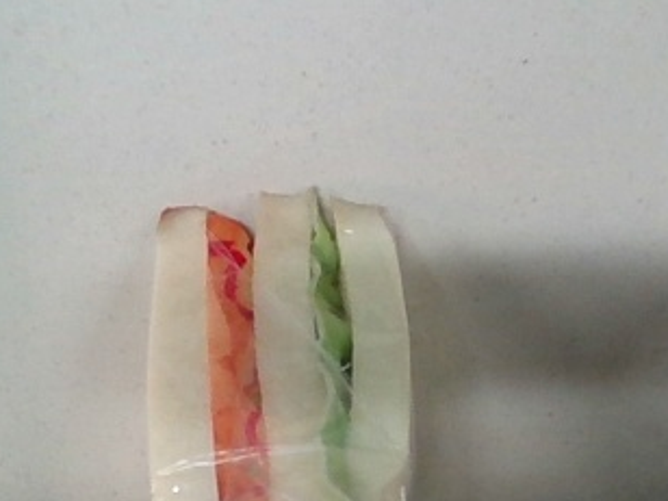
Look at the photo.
The z-distance from the camera to the beige tray near (645,20) is 176 millimeters.
The distance from the sandwich near (274,452) to the beige tray near (645,20) is 116 millimeters.
Pixel (270,304) lies at roughly 140 millimeters from the camera.
Of the sandwich near (274,452) and pixel (7,133), the lower depth value goes to the sandwich near (274,452).
The distance from the camera to pixel (302,339) is 136 millimeters.
As the crow flies, pixel (20,63) to pixel (61,83) is 9 millimeters.
The distance between the camera and pixel (337,133) comes out to 182 millimeters.
The straight-line distance between pixel (7,133) and pixel (573,109) is 121 millimeters.
